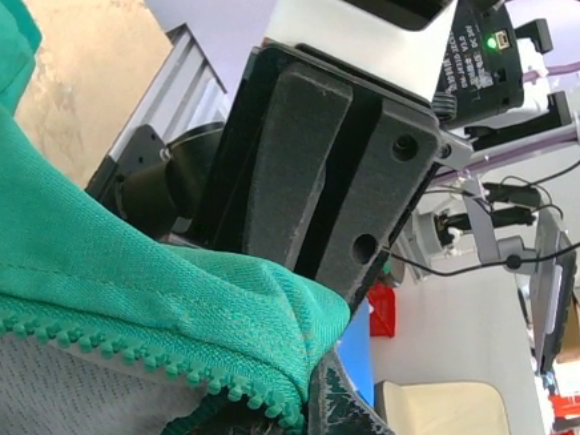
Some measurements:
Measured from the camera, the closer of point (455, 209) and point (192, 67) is point (192, 67).
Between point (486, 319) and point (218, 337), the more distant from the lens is point (486, 319).
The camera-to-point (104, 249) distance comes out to 104 mm.
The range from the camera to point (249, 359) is 100 mm.
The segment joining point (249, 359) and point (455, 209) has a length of 1390 mm.
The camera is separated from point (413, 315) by 3016 mm.
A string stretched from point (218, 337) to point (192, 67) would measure 677 mm.
